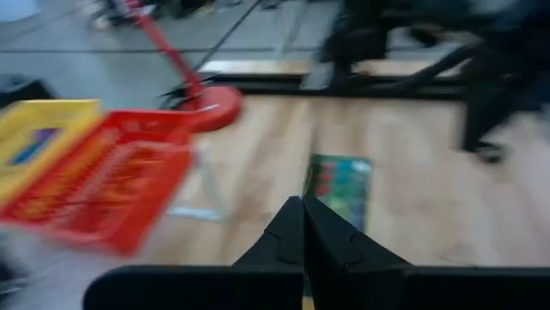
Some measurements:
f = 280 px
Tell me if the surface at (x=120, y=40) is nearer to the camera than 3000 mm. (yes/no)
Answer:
No.
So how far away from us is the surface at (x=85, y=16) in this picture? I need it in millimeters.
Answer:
Approx. 4281 mm.
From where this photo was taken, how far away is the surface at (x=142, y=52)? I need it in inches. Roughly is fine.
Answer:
Approx. 125 in.
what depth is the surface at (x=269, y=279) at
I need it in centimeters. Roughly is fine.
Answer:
Approx. 3 cm.
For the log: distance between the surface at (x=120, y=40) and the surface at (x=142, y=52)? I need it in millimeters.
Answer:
Approx. 669 mm.
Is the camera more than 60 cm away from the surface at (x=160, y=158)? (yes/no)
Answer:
No.
